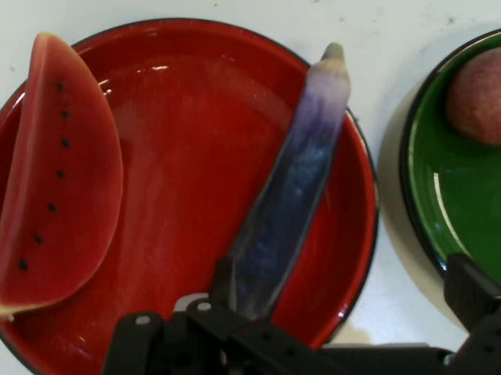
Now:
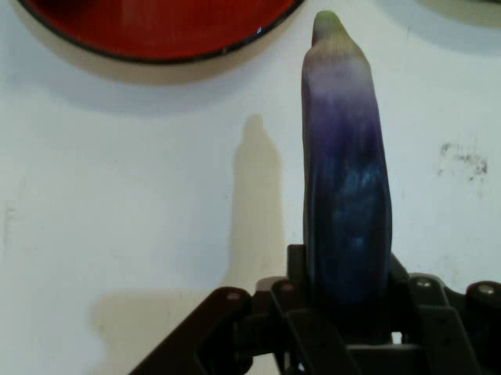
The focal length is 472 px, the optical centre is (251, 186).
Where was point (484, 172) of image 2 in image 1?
out of view
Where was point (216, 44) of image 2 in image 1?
out of view
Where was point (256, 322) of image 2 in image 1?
moved
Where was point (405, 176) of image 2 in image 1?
out of view
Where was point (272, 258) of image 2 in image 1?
out of view
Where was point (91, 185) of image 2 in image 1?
out of view
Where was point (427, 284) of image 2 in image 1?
on the gripper
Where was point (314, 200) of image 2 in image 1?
moved
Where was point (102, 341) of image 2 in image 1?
out of view
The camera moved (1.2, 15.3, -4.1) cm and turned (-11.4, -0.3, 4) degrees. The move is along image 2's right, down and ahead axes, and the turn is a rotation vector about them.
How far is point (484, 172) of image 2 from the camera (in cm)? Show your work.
Same point in image 1: out of view, so can't triangulate
Depth ≈ 33.0 cm
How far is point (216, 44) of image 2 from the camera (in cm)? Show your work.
Same point in image 1: out of view, so can't triangulate
Depth ≈ 31.3 cm
